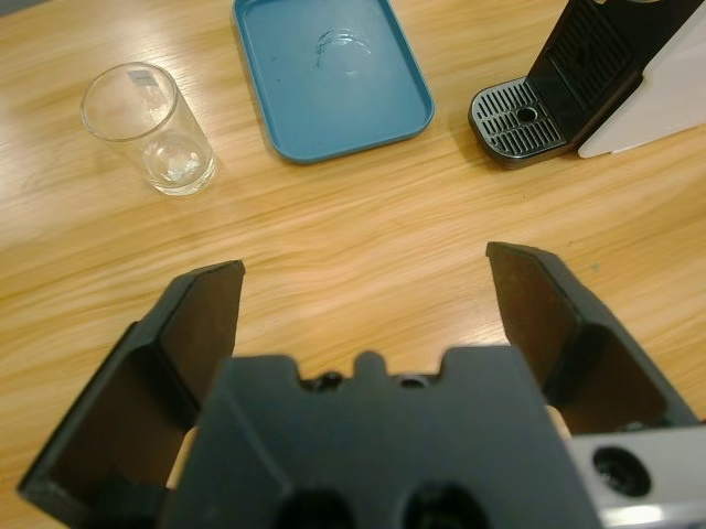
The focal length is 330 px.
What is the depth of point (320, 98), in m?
0.339
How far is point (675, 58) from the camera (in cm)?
21.1
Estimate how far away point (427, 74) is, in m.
0.354
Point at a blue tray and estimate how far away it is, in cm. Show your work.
Position in the image: (331, 72)
Edges: (252, 87), (409, 47)
Span in pixels = sqrt((409 - 252)**2 + (87 - 47)**2) = 162 px
Actual span ~ 17.3 cm
Depth = focal length * actual span / span in pixels = 330 * 17.3 / 162 = 35.2 cm
